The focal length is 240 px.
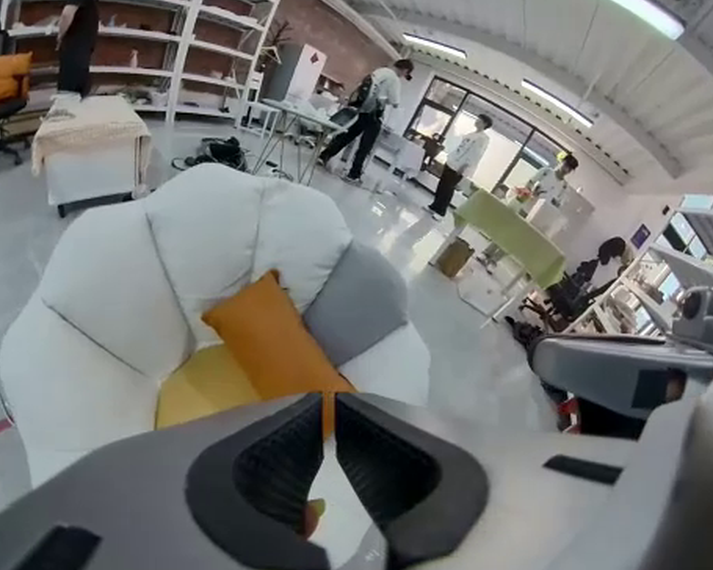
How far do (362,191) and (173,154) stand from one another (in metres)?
2.11

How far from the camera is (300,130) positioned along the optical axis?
337.7 cm

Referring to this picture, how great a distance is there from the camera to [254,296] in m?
0.44

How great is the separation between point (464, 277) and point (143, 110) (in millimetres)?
3961

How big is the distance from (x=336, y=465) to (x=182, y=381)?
0.37 meters

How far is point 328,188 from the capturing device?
243.0cm

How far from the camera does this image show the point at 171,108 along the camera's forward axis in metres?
1.89

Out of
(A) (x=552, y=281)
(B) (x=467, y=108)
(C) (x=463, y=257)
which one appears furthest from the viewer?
(B) (x=467, y=108)

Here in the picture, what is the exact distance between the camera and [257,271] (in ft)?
1.59

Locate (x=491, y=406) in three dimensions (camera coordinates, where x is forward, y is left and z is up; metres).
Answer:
(1.151, -0.749, -0.663)

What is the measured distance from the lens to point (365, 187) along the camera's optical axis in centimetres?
307.6

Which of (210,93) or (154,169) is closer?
(154,169)

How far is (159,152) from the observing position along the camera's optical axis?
139.7 cm

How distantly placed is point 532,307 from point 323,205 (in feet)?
9.65

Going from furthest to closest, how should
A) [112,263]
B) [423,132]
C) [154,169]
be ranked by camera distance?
[423,132]
[154,169]
[112,263]

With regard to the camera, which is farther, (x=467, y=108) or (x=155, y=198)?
(x=467, y=108)

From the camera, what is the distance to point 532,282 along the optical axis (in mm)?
1624

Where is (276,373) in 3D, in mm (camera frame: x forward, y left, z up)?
(423, 151, -172)

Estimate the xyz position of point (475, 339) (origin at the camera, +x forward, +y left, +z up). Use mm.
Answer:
(1552, -825, -372)

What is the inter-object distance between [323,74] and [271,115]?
69.22 inches

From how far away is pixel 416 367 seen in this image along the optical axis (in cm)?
54.5

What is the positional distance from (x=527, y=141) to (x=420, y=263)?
14.968 feet

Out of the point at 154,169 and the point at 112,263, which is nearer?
the point at 112,263
